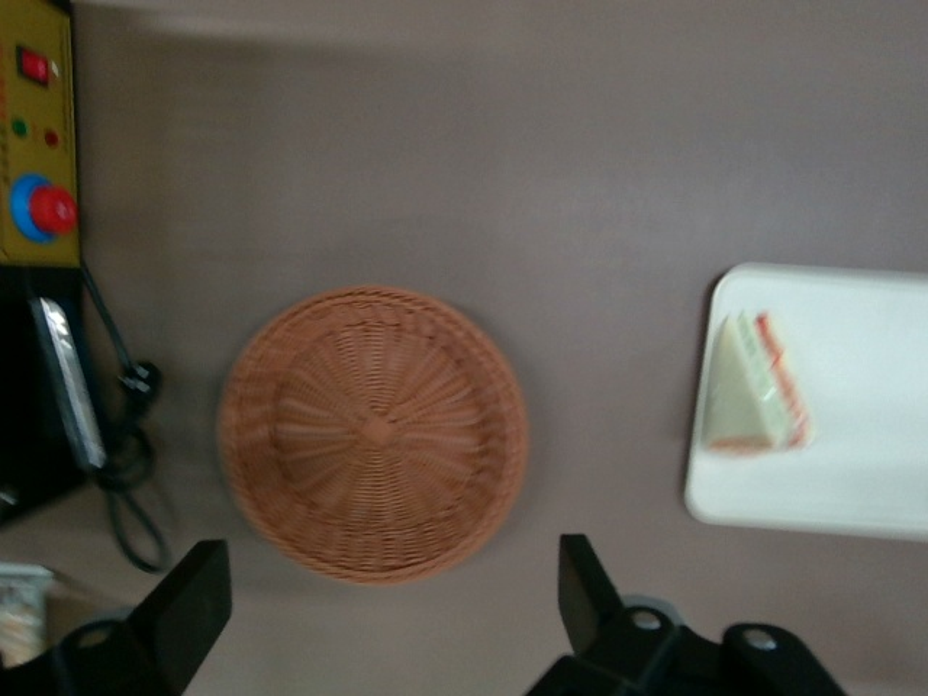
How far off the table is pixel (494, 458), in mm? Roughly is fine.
33mm
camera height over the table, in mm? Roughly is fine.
577mm
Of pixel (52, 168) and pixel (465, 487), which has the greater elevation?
pixel (52, 168)
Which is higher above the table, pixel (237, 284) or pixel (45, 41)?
pixel (45, 41)
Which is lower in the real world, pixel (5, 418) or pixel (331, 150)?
pixel (331, 150)
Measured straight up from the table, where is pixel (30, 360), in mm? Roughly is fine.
77mm
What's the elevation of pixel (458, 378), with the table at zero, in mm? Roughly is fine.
16mm
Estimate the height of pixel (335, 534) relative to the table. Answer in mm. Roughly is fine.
28mm
